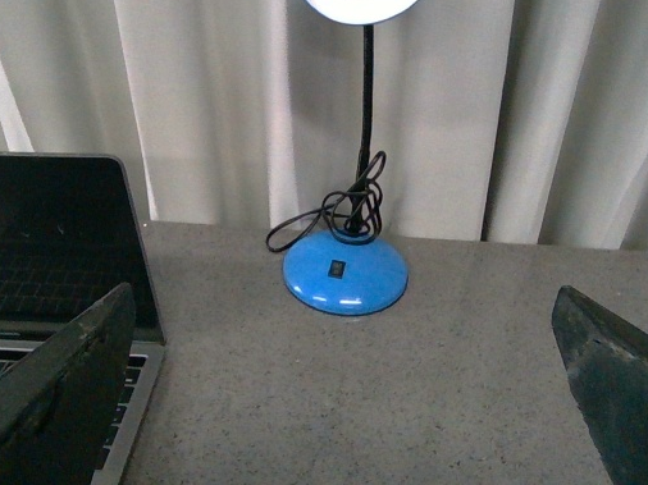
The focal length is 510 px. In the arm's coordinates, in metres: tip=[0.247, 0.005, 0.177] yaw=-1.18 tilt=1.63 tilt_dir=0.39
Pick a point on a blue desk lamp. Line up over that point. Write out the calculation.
Blue desk lamp: pixel (345, 268)
Where the gripper would land: below the image
Error right in the image ~ 0.041 m
Error up in the image ~ 0.366 m
Image right, in the arm's axes = (cos(yaw), sin(yaw)) = (cos(-1.18), sin(-1.18)) = (0.381, -0.925)
Image up, in the arm's axes = (-sin(yaw), cos(yaw)) = (0.925, 0.381)
Move = error right * image right + error up * image up = 0.041 * (0.381, -0.925) + 0.366 * (0.925, 0.381) = (0.354, 0.102) m
Target = tip + move = (0.247, 0.005) + (0.354, 0.102) = (0.601, 0.107) m
Distance to move = sqrt(0.354**2 + 0.102**2) = 0.368 m
Lined up to begin with (within 0.02 m)? 0.368 >= 0.02, so no
